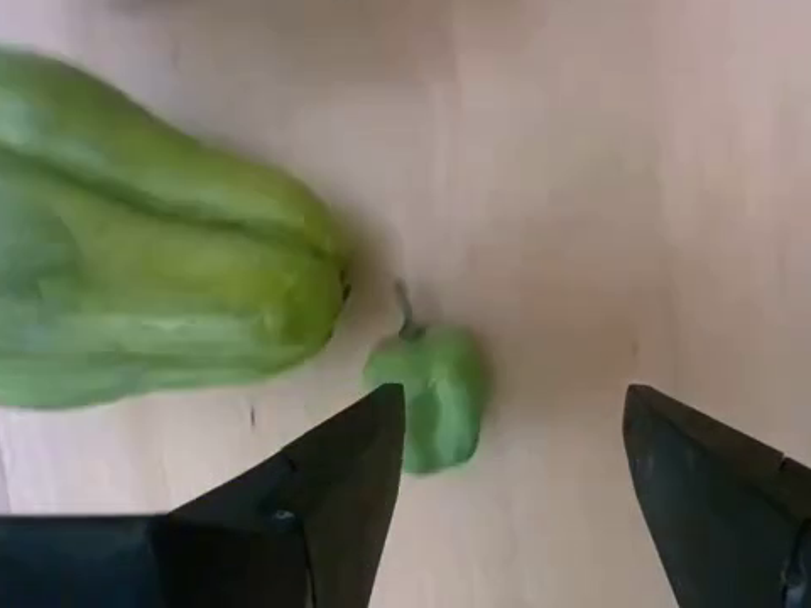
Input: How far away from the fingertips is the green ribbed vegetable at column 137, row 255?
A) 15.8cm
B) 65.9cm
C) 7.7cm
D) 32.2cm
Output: C
